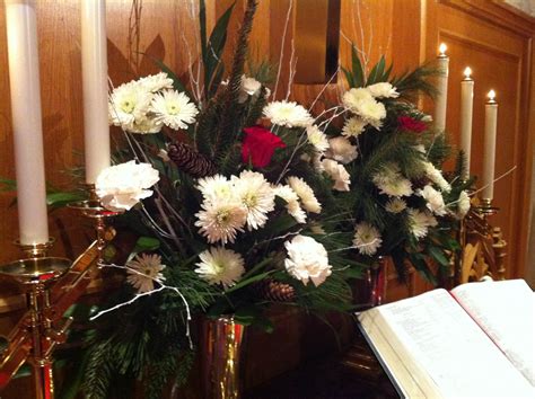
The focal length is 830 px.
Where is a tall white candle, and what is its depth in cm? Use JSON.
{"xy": [466, 116], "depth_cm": 170.4}
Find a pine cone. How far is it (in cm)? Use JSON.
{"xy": [191, 160], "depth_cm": 113.9}
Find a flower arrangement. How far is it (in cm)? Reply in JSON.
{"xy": [395, 171], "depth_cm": 142.3}
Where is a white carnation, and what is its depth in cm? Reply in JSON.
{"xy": [125, 185], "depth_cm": 105.3}
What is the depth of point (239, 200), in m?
1.128
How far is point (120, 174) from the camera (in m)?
1.061
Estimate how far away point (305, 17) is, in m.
1.586
